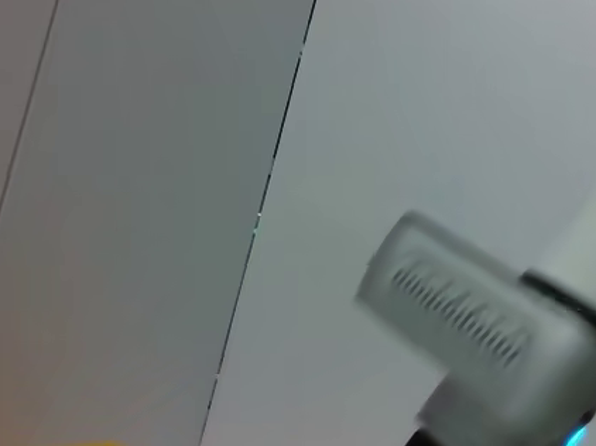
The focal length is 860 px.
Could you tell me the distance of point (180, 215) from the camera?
2.638 ft

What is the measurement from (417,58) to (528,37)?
0.380 feet

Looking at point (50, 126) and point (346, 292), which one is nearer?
point (50, 126)

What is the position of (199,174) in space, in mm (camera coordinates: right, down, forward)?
(-95, -47, 827)

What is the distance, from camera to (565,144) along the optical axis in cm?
88.3

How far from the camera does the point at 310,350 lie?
919mm

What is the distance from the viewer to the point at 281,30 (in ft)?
3.056

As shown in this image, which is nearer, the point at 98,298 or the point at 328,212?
the point at 98,298

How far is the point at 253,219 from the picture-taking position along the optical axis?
3.123 ft

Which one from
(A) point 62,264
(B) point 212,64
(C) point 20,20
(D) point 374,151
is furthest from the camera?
(D) point 374,151

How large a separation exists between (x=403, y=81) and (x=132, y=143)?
35.2 cm

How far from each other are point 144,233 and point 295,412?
0.921ft

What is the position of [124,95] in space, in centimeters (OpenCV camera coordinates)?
(-14.0, -10.3, 69.5)

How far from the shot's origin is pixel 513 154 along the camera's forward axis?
89.5cm

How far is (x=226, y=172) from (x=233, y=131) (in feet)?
0.138

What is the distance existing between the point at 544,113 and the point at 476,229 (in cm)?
13.6

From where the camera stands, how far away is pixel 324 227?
36.98 inches

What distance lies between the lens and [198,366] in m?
0.896

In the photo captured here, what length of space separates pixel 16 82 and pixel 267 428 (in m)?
0.486

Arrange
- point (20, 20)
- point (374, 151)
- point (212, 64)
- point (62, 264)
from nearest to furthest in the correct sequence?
point (20, 20) → point (62, 264) → point (212, 64) → point (374, 151)

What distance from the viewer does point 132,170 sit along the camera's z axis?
0.721 meters

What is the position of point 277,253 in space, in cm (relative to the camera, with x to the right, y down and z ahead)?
(-2.3, 3.4, 94.9)

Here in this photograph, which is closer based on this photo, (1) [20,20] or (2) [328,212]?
(1) [20,20]
